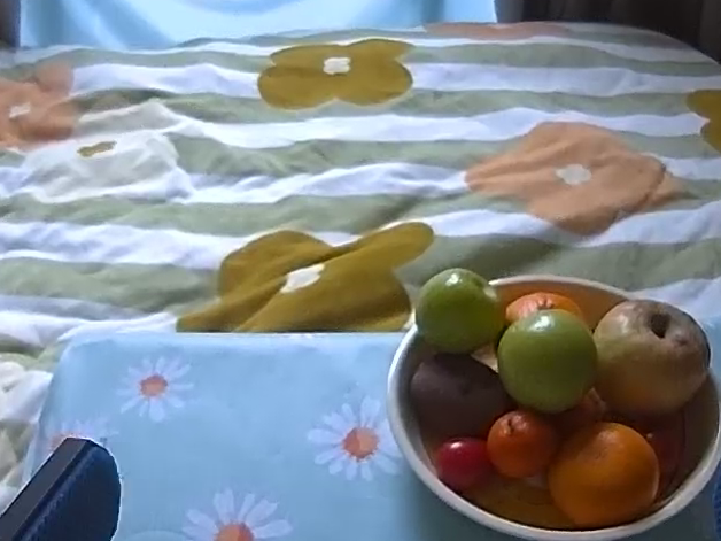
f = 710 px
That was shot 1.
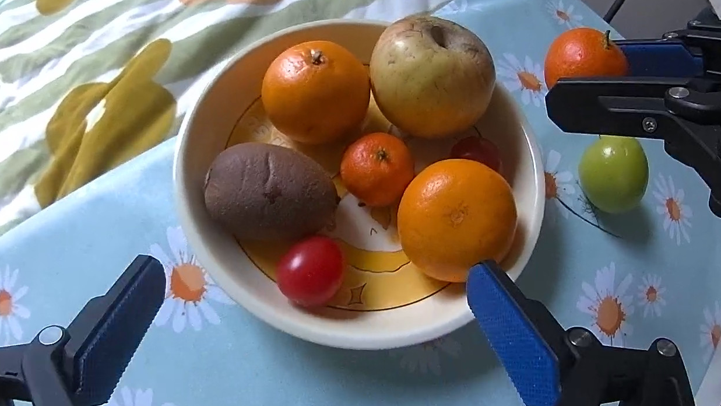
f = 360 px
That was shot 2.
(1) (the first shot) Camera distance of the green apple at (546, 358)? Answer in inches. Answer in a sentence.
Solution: The camera is 14 inches from the green apple at (546, 358).
